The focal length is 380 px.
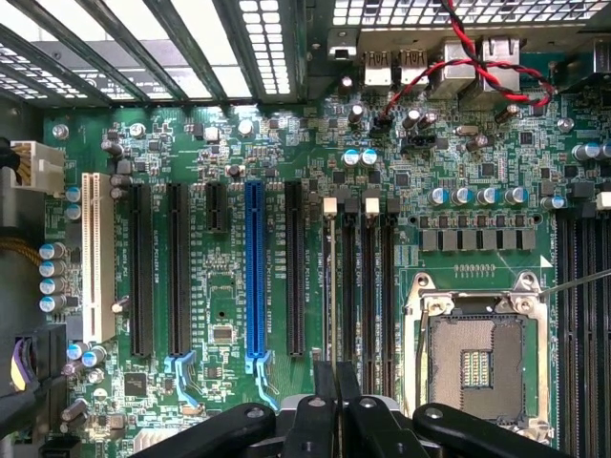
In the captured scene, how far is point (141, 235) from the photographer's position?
7.75 inches

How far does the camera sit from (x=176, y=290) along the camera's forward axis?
7.83 inches

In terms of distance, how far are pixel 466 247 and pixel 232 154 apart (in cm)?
13.3

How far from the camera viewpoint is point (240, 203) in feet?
0.66

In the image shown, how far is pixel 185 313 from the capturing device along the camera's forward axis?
200 mm

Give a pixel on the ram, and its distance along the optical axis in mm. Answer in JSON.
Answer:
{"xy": [329, 285], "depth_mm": 200}

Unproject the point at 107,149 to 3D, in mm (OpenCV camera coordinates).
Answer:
(-102, -44, 193)

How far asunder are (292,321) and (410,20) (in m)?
0.15

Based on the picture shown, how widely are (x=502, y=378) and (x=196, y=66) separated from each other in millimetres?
215

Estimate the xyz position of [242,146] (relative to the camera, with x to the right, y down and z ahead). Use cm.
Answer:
(-3.4, -4.7, 20.2)

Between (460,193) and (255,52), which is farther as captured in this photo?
(460,193)

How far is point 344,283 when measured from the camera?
0.20 m

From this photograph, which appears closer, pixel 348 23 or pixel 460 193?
pixel 348 23

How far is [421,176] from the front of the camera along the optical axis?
20.1cm

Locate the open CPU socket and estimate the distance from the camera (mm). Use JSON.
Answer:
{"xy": [475, 359], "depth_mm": 198}

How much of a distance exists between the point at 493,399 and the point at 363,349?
0.07m

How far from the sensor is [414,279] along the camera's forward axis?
0.657 ft

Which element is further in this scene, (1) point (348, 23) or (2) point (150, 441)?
(2) point (150, 441)

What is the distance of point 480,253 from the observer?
0.20 meters
